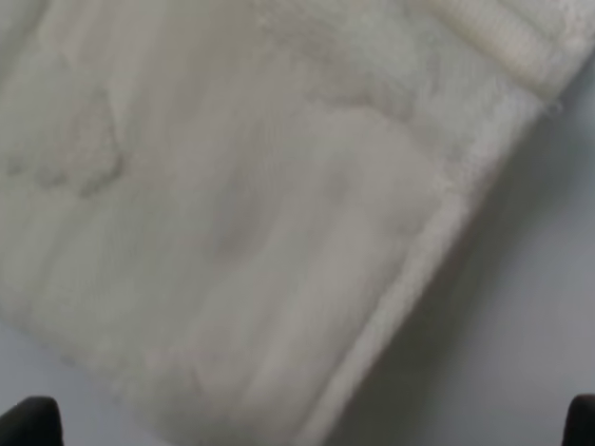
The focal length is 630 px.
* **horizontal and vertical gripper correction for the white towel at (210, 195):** 21 mm left and 34 mm up
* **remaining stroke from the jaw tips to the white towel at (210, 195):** 34 mm
